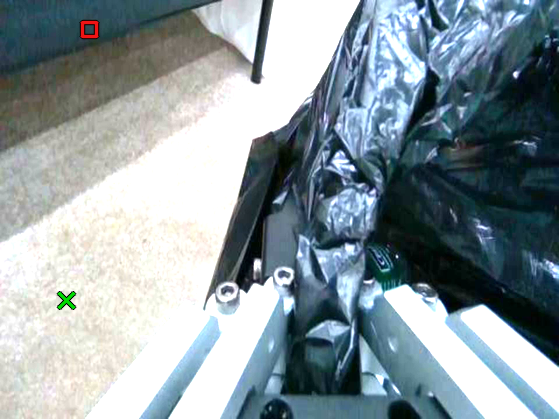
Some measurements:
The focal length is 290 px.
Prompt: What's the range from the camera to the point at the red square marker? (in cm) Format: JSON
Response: {"result_cm": 33.5}

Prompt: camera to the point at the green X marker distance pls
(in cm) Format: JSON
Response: {"result_cm": 37.4}

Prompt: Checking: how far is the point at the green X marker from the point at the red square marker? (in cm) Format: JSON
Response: {"result_cm": 26.1}

